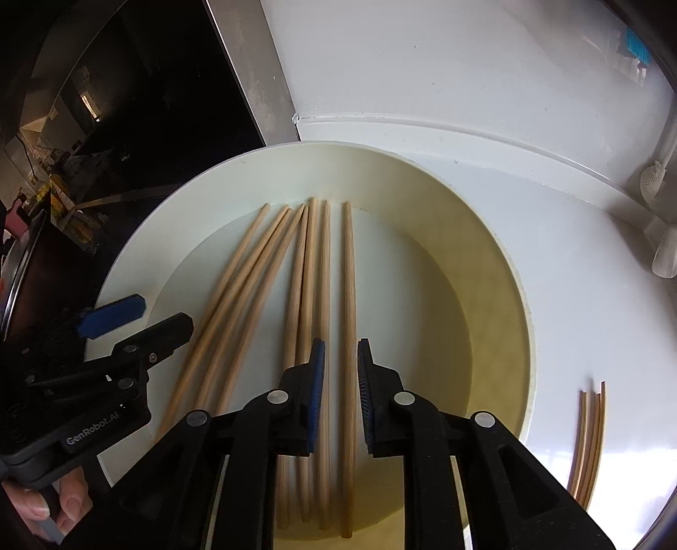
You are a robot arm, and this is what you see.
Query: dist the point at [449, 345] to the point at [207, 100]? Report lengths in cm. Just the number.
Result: 29.1
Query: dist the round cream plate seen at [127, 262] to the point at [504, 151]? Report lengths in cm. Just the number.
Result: 38.6
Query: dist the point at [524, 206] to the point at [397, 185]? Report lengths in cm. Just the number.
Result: 16.5
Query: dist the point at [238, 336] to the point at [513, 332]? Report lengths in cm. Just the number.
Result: 16.6
